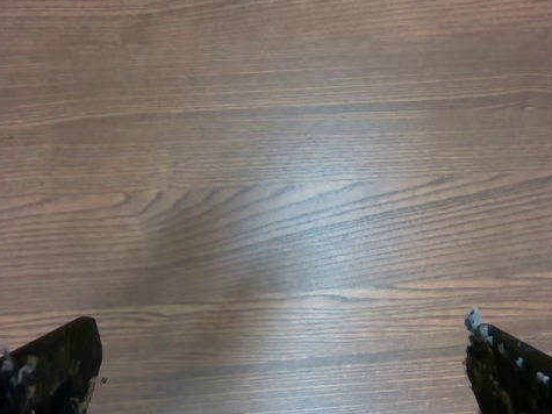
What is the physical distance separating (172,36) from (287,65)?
13.8 cm

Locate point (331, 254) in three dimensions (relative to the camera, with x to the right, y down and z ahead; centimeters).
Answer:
(6.3, 5.3, 42.4)

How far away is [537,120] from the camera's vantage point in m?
0.450

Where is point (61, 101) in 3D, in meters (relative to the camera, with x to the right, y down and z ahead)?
(-0.240, -0.118, 0.427)

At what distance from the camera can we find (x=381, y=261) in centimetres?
42.5

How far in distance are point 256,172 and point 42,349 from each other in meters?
0.361

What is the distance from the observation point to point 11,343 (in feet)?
1.310

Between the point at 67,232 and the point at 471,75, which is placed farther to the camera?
the point at 471,75

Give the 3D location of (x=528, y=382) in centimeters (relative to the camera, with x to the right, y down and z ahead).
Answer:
(4.9, 3.4, 7.1)

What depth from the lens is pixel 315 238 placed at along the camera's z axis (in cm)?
42.4

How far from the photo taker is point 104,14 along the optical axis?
440mm

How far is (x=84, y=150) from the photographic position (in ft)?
1.388

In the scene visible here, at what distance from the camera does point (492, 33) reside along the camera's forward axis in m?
0.459

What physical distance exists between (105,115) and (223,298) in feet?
0.797

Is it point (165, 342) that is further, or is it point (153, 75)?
point (153, 75)

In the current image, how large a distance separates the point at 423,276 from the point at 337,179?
0.485ft

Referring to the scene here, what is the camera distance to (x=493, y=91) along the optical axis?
45.2 centimetres

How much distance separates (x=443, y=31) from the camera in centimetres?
45.7

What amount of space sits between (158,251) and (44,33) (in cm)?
28.2

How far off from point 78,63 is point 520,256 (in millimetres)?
557

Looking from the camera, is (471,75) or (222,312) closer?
(222,312)
